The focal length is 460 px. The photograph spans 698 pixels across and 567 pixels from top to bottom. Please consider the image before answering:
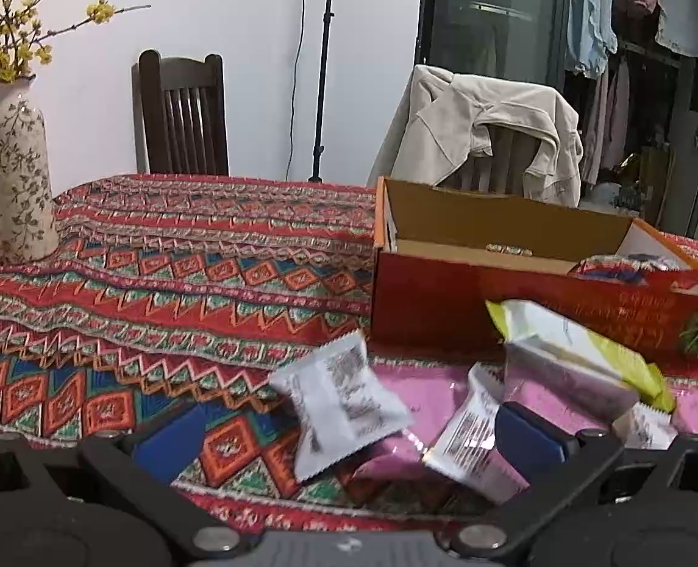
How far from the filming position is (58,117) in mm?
557

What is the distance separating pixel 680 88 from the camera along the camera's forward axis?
2931 mm

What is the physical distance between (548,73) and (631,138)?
201.4 cm

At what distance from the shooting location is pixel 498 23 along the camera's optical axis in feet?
5.888

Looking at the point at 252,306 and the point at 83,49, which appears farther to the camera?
the point at 83,49

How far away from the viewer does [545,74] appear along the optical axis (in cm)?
180.9

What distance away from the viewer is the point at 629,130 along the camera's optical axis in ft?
10.223

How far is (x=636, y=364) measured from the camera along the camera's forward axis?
0.273m

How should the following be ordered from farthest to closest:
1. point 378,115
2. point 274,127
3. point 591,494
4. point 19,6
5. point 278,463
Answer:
1. point 378,115
2. point 274,127
3. point 19,6
4. point 278,463
5. point 591,494

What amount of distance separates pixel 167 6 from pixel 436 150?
2.508ft

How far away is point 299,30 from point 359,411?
1.727 m

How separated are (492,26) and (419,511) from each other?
2165 mm

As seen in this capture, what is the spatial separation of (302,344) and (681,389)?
301mm

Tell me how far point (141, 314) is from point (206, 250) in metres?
0.130

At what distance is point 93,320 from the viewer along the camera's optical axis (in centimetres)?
30.7

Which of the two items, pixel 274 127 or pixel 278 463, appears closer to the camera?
pixel 278 463

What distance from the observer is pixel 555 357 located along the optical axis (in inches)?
8.88

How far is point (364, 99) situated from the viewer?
5.875 ft

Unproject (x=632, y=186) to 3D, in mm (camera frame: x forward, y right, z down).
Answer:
(3406, 2499, -867)

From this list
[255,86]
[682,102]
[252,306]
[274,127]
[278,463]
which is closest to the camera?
[278,463]

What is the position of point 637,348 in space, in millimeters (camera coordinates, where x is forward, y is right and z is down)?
(311, 232, 51)

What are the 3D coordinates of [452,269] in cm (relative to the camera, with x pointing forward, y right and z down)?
(29.2, 6.7, -0.9)

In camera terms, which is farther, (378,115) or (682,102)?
(682,102)
